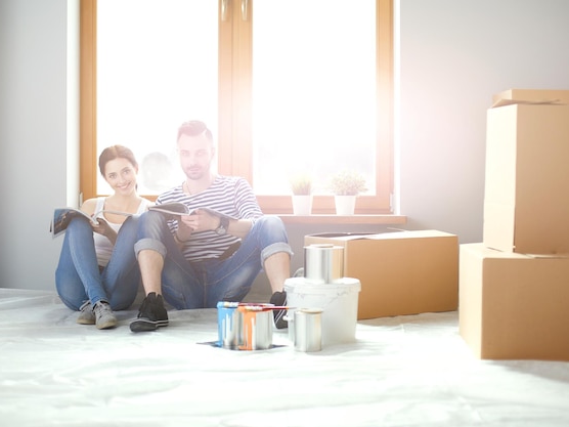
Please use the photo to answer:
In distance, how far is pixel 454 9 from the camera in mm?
2857

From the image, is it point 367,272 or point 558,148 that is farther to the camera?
point 367,272

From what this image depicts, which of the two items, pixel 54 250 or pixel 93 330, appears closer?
pixel 93 330

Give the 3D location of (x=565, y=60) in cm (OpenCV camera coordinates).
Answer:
(120, -65, 283)

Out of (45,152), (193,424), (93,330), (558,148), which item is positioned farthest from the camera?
(45,152)

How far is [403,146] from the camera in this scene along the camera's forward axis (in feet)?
9.40

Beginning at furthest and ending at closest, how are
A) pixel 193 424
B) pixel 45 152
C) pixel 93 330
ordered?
pixel 45 152 → pixel 93 330 → pixel 193 424

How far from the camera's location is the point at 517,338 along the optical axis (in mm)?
1699

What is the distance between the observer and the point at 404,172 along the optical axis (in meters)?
2.87

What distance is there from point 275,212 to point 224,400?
1712 millimetres

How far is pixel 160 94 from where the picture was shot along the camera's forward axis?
305cm

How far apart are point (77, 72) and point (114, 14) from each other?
0.32 metres

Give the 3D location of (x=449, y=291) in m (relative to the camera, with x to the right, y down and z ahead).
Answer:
(0.62, 0.29, 2.48)

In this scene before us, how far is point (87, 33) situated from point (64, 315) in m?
1.40

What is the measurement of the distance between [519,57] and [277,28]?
1067 mm

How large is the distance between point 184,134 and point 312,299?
3.07 feet

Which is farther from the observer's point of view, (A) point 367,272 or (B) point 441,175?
(B) point 441,175

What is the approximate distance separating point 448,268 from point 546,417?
125cm

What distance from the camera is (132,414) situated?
1248mm

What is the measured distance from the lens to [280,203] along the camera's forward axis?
9.82 feet

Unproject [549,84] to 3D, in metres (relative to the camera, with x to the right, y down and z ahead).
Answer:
(1.13, -0.55, 2.82)

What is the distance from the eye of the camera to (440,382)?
1.47m

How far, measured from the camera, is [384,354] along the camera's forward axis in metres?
1.75
